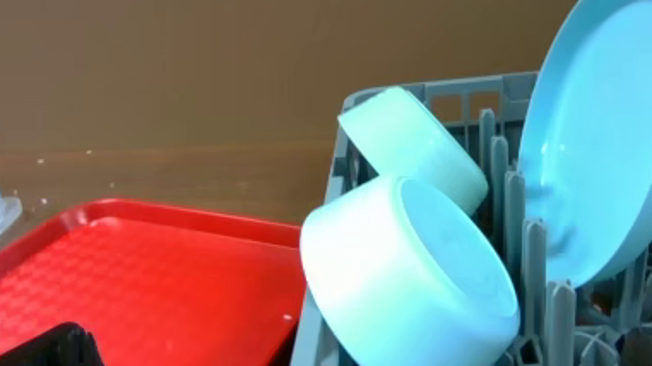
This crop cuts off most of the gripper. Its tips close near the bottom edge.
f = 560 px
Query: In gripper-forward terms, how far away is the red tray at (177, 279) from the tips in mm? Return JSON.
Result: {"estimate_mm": 279}
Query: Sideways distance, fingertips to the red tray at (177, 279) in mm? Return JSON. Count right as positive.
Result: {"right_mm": -142}
